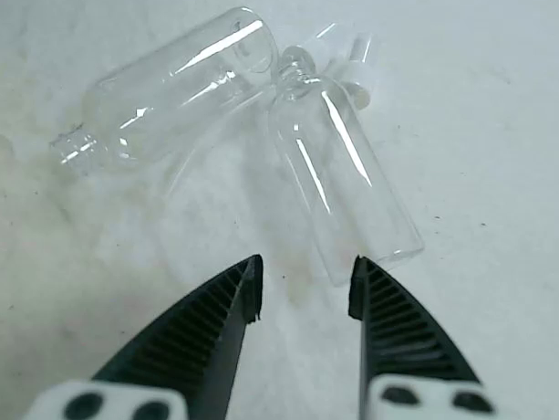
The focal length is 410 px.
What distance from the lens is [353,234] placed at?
8.01 inches

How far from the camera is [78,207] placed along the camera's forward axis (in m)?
0.188

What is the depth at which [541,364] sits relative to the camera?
0.623 feet

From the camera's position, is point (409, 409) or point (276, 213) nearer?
point (409, 409)

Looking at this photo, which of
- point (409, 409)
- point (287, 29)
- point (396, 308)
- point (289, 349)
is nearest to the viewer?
point (409, 409)

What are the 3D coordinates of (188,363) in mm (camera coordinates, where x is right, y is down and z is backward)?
(-19, 32, -88)

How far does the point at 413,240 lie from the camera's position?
20.8cm

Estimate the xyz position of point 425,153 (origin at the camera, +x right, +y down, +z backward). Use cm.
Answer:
(8.4, -3.2, -23.4)

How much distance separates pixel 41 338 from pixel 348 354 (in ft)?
0.404

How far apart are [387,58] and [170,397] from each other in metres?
0.246

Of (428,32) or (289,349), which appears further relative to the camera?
(428,32)

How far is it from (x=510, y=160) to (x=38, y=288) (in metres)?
0.254

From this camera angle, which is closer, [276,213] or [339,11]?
[276,213]

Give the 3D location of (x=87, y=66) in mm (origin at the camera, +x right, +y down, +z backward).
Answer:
(-102, -77, -224)

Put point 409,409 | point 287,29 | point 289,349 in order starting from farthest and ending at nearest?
point 287,29 > point 289,349 > point 409,409

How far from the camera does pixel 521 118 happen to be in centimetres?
26.0

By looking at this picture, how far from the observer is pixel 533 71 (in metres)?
0.283

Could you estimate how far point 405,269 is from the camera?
0.659ft

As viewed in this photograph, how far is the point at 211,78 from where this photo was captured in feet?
0.764

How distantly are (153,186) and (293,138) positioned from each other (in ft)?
0.252

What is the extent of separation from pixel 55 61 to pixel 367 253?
0.628 ft

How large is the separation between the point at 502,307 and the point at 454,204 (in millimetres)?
57

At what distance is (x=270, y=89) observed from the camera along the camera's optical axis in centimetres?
23.6
